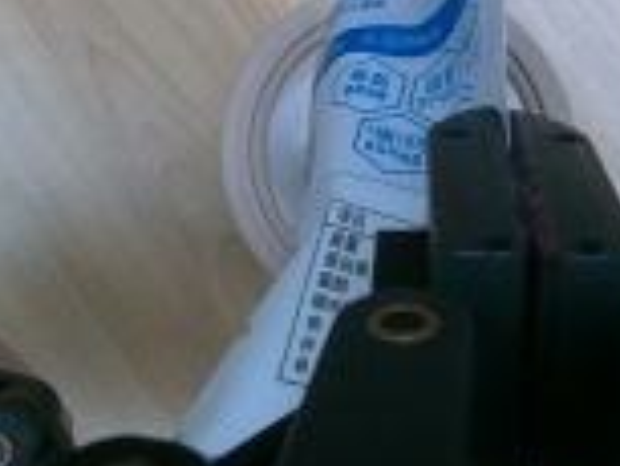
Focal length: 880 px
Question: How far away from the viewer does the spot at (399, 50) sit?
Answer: ~15.7 centimeters

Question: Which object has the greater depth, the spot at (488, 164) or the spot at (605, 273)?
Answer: The spot at (488, 164)

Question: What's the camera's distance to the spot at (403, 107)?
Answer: ~15.2 centimeters

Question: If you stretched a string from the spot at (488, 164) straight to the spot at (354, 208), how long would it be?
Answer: ~4.6 centimeters

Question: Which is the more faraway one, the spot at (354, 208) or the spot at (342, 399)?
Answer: The spot at (354, 208)

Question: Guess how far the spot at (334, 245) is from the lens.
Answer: ~13.9 centimeters

